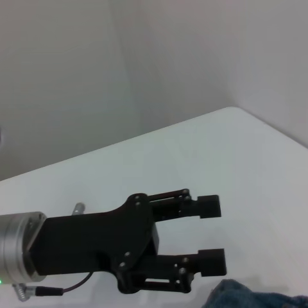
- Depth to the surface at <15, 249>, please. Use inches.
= 11.9
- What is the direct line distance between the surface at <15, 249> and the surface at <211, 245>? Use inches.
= 9.1
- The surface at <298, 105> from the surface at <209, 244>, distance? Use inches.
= 10.2
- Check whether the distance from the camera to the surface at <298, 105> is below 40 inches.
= yes
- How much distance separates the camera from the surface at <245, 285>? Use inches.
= 15.6
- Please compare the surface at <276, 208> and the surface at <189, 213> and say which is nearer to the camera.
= surface at <189, 213>
